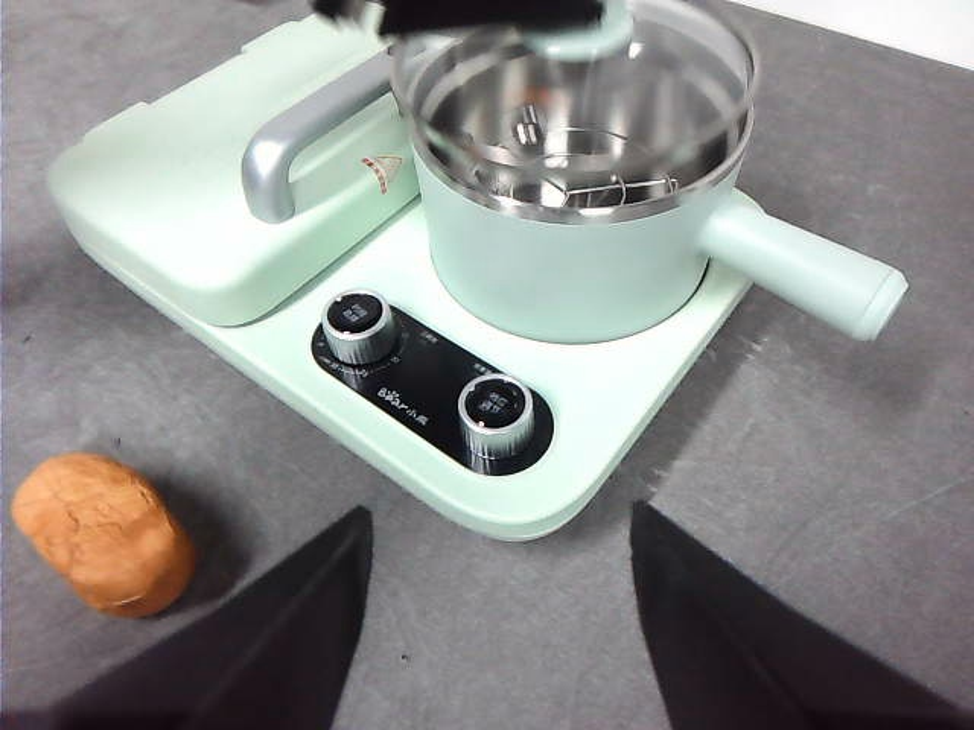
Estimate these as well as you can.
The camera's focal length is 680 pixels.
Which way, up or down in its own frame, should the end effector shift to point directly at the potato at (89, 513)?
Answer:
To aim directly at the potato at (89, 513), the end effector must shift, in its own frame, down.
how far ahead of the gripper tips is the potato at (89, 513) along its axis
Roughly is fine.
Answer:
The fingertips would come level with the potato at (89, 513) after a forward move of 0.15 m.
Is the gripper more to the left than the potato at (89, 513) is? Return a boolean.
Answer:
False
